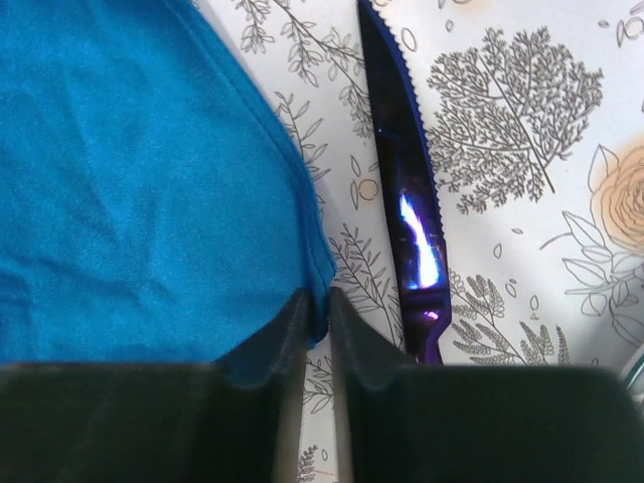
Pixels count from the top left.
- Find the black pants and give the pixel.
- No black pants in view, so I can't say.
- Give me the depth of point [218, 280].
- It's roughly 15.0 cm from the lens.
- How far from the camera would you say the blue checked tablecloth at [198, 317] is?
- The camera can't see the blue checked tablecloth from here.
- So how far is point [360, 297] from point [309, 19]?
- They're about 10.0 cm apart.
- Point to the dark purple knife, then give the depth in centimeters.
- [408, 191], 14.0 cm
